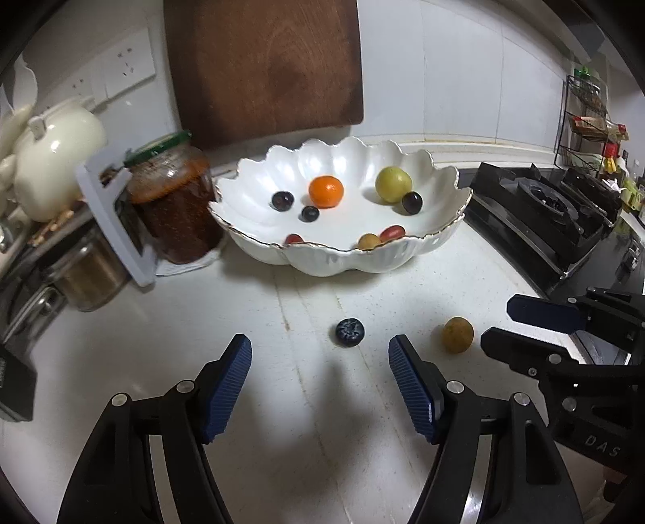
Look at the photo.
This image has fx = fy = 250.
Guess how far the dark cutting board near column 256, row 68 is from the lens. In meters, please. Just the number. 0.236
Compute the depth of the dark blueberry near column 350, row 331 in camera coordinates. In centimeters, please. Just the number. 17.7
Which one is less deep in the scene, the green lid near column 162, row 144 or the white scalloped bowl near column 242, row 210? green lid
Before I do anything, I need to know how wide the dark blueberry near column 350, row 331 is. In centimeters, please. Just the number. 2.1
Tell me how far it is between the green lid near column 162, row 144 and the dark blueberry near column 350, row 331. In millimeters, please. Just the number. 241
